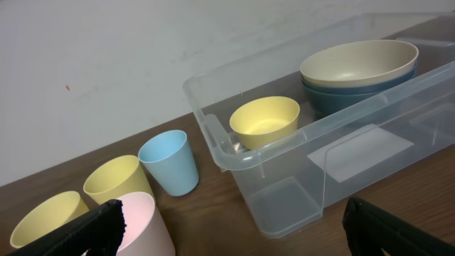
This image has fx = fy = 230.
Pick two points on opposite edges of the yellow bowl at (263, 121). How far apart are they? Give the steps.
Actual span ~ 11.7 cm
Edges: (236, 132), (298, 105)
Span in the image = sqrt((298 - 236)**2 + (132 - 105)**2) = 68 px
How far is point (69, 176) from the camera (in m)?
0.519
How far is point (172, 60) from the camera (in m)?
0.554
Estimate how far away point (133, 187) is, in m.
0.307
